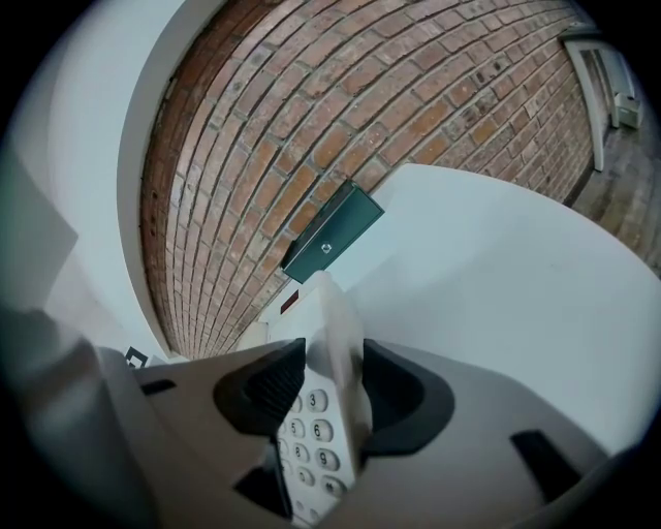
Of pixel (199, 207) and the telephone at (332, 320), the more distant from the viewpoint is pixel (199, 207).
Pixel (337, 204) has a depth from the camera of 280 millimeters.
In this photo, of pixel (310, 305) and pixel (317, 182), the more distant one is pixel (317, 182).
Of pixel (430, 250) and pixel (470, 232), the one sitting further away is pixel (430, 250).
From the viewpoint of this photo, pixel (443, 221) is 152 millimeters away.
